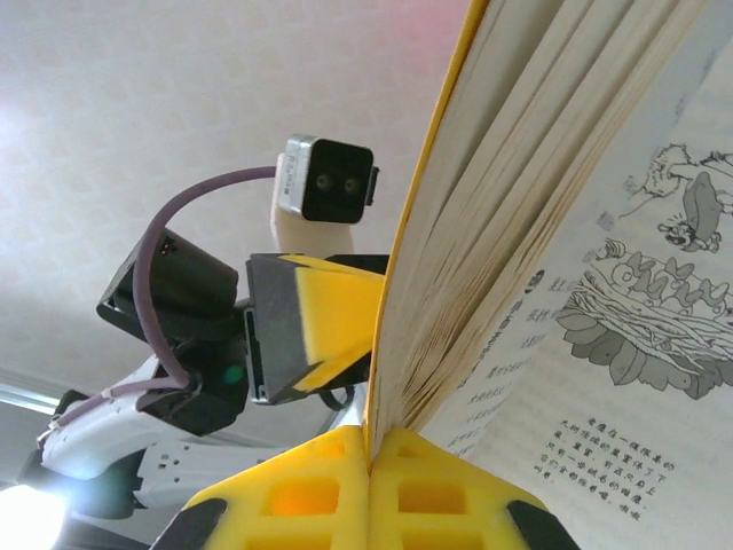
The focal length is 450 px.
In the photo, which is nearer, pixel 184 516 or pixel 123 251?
pixel 184 516

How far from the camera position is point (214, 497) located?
6.4 centimetres

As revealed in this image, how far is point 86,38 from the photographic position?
1.746 ft

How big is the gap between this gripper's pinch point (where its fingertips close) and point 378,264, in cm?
15.9

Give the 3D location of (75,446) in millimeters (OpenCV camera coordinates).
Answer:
(-252, 145, 385)

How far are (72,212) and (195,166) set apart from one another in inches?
6.92

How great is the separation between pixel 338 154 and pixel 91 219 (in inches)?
20.77

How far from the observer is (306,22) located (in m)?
0.58

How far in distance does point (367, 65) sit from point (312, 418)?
1.998 ft

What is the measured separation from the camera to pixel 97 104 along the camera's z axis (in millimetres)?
562

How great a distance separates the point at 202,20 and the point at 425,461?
2.060 feet

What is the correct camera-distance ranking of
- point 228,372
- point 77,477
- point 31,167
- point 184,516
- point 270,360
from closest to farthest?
point 184,516 < point 270,360 < point 228,372 < point 77,477 < point 31,167

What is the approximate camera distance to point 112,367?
0.71 meters

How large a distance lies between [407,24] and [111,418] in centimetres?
58.8

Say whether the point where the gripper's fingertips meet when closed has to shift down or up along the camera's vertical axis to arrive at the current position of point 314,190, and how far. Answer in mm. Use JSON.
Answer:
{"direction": "up", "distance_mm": 81}

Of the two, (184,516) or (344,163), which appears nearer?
(184,516)

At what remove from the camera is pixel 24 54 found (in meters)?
0.53

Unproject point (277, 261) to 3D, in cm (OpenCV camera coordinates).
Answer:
(-3.2, -0.6, 16.5)

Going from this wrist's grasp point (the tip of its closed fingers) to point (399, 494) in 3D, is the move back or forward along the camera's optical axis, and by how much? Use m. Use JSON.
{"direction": "back", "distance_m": 0.025}

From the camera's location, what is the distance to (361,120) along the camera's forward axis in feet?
2.12

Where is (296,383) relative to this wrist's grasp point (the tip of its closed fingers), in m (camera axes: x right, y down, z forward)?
(-0.026, 0.001, 0.067)

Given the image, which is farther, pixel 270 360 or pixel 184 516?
pixel 270 360

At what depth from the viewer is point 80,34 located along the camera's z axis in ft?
1.74

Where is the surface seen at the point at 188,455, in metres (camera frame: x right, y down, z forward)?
(-0.172, 0.171, 0.433)

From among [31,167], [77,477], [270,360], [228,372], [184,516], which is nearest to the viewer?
[184,516]

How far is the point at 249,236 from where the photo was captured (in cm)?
66.7

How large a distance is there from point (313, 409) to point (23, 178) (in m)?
0.57
